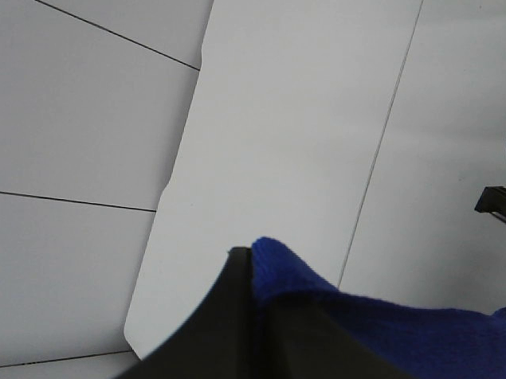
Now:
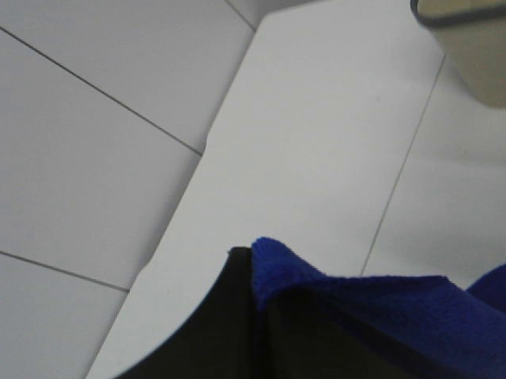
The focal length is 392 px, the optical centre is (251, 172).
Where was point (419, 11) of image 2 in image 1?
out of view
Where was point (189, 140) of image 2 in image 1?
[185, 57]
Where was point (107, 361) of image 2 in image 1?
[149, 277]
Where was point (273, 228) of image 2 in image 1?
[283, 130]
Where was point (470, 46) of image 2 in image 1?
out of view
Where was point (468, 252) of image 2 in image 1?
[486, 116]
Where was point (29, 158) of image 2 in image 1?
[25, 98]
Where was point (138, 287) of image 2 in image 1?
[162, 205]
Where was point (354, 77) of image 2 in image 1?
out of view
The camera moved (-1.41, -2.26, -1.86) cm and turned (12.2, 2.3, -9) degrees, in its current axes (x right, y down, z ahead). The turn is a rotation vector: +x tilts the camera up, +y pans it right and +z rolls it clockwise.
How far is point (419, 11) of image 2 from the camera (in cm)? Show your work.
Same point in image 1: out of view, so can't triangulate
Depth ≈ 51.2 cm
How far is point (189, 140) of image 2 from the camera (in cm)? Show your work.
Same point in image 1: (185, 57)
Lens distortion: small
Without the rotation = (185, 57) rotated by (-12.2, -2.3, 9) degrees = (184, 133)
Shift in y = 133 - 140 = -7 px, too small to triangulate
Depth ≈ 108.8 cm
